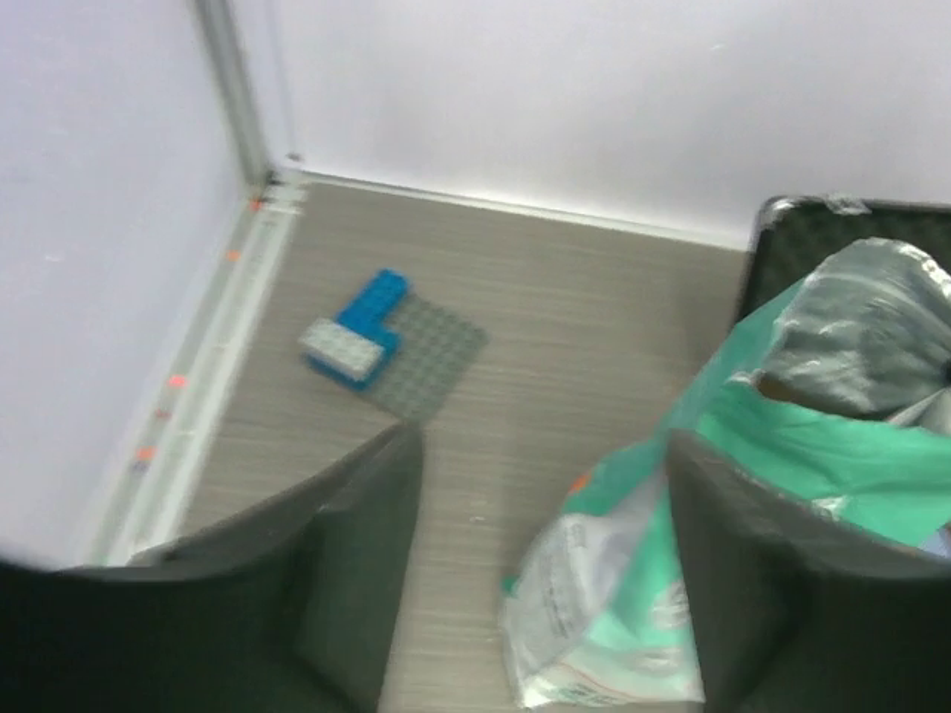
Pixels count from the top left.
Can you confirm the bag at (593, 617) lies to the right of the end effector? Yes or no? yes
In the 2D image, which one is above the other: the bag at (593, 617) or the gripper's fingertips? the gripper's fingertips
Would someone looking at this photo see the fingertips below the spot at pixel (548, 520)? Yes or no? no
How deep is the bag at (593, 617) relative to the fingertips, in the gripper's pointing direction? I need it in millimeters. 35
